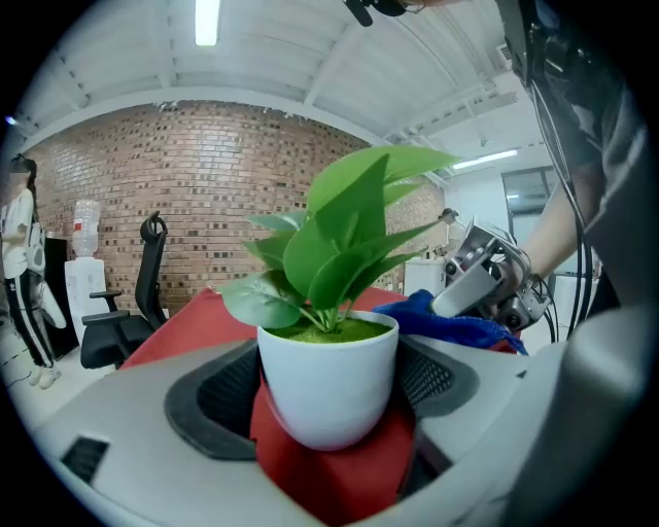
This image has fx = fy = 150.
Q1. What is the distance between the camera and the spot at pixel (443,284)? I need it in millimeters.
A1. 2805 millimeters

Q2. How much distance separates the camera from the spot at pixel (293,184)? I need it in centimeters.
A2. 183.2 centimeters

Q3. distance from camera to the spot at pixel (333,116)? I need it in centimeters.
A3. 208.3 centimeters

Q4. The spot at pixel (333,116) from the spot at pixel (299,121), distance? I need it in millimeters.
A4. 703 millimeters

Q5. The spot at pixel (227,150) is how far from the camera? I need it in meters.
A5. 1.408 meters

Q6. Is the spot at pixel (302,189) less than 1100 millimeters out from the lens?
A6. no

